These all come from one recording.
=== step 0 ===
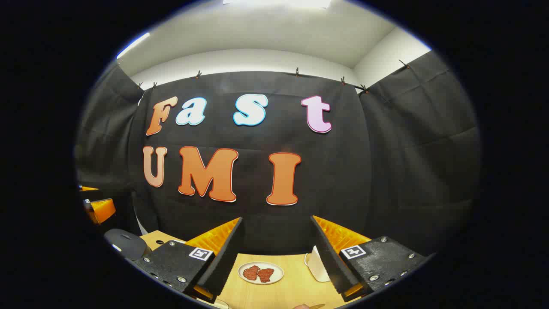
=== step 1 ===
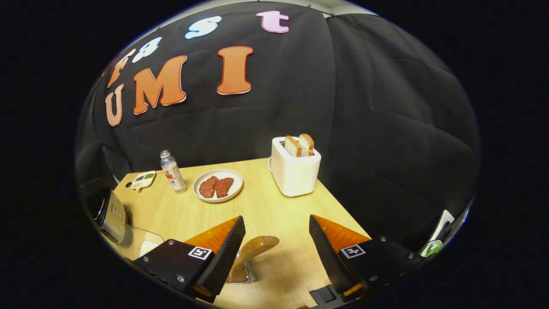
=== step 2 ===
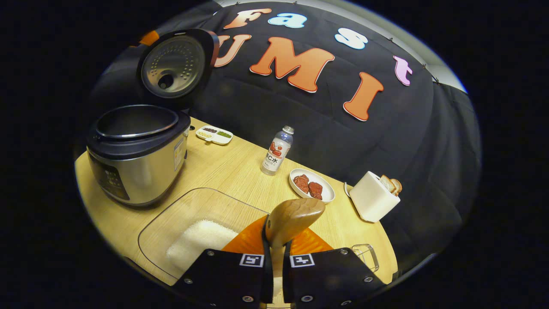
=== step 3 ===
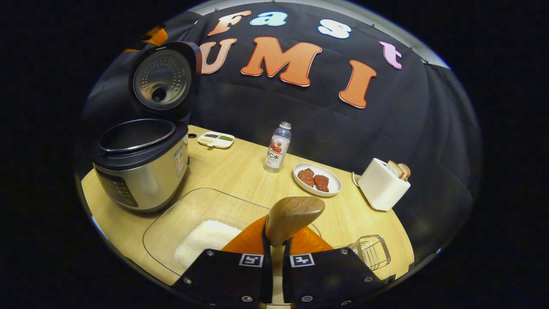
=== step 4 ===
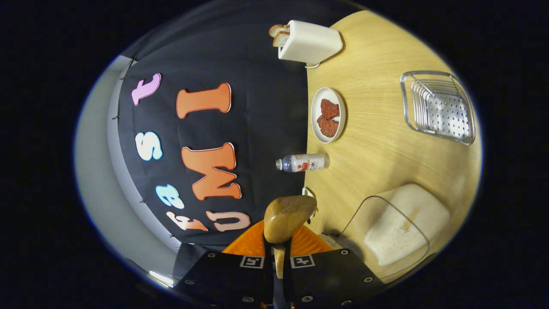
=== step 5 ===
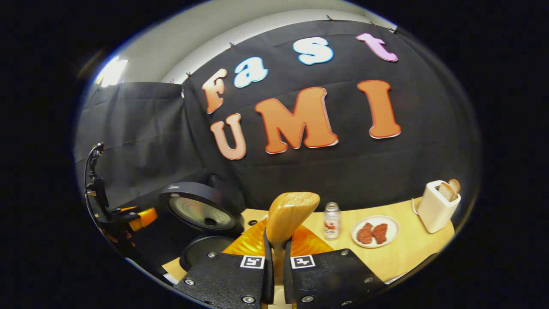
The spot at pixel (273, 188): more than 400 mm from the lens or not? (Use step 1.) Yes
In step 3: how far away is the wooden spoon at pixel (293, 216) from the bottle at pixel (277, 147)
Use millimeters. 388 mm
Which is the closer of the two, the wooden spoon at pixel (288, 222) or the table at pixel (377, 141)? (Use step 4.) The wooden spoon
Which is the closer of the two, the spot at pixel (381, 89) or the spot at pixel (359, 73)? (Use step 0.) The spot at pixel (381, 89)
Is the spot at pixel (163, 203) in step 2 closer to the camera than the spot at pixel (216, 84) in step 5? Yes
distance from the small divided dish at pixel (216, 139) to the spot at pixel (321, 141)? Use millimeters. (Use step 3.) 546 mm
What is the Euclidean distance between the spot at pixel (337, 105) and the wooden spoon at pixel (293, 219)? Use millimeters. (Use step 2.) 708 mm
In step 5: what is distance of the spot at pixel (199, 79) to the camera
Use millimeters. 713 mm
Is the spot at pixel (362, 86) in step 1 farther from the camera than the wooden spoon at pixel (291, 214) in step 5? Yes
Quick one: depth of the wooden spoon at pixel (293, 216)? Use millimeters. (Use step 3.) 76 mm
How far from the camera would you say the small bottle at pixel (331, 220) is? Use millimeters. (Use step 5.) 397 mm
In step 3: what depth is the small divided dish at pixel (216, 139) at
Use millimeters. 605 mm
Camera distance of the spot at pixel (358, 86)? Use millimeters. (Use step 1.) 501 mm
